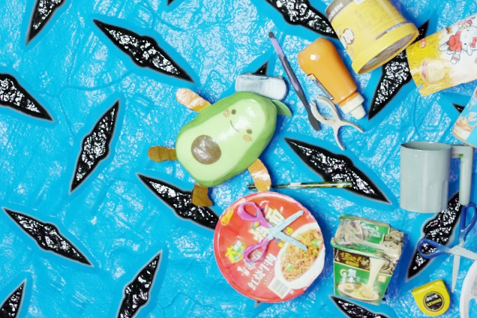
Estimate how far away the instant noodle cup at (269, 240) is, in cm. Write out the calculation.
Opposite edges: (213, 247), (325, 247)
Physical size across the view ≈ 19.2 cm
Size in pixels = 325 − 213 = 112 px
Focal length ≈ 690 px
Depth = focal length × physical size ÷ size in pixels = 690 × 19.2 ÷ 112 = 118.3 cm
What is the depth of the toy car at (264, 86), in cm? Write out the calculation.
Opposite edges: (235, 83), (287, 89)
Physical size across the view ≈ 9.0 cm
Size in pixels = √((287 − 235)² + (89 − 83)²) = 52 px
Depth = focal length × physical size ÷ size in pixels = 690 × 9.0 ÷ 52 = 119.4 cm
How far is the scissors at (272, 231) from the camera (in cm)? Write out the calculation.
Opposite edges: (236, 212), (304, 212)
Physical size across the view ≈ 11.1 cm
Size in pixels = 304 − 236 = 68 px
Depth = focal length × physical size ÷ size in pixels = 690 × 11.1 ÷ 68 = 112.6 cm
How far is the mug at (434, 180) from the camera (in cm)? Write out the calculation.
Opposite edges: (400, 177), (471, 177)
Physical size across the view ≈ 11.7 cm
Size in pixels = 471 − 400 = 71 px
Depth = focal length × physical size ÷ size in pixels = 690 × 11.7 ÷ 71 = 113.7 cm
